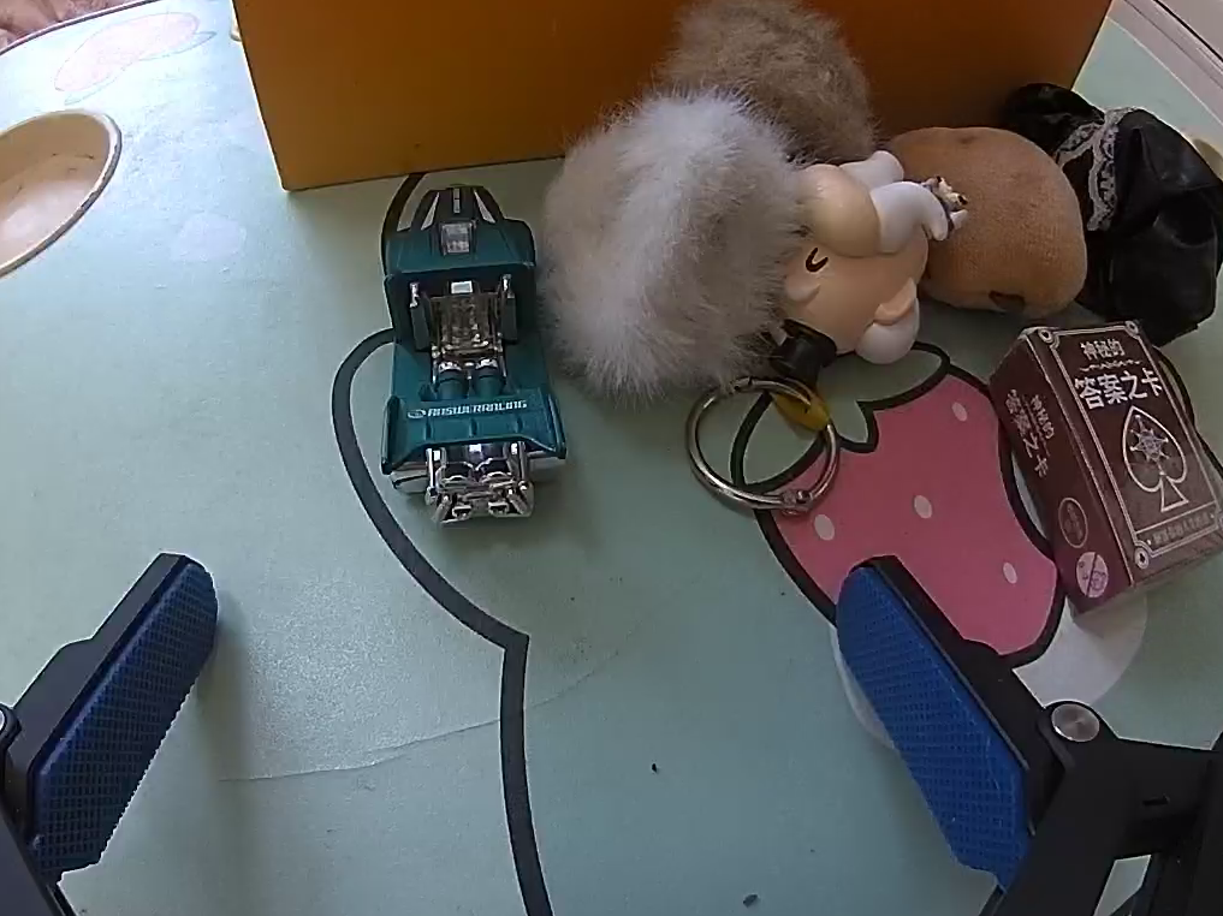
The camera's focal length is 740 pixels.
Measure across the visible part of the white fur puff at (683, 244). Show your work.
Physical size ~ 4.5 cm
Opposite edges: (541, 244), (795, 244)
Size in the image = 795 - 541 = 254 px
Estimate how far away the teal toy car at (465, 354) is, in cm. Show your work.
Physical size ~ 2.6 cm
Opposite edges: (392, 354), (544, 354)
Size in the image = 544 - 392 = 152 px
Distance from the camera = focal length * physical size / size in the image = 740 * 2.6 / 152 = 12.7 cm
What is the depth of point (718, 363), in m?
0.128
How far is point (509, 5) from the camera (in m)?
0.141
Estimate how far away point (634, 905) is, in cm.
8.4
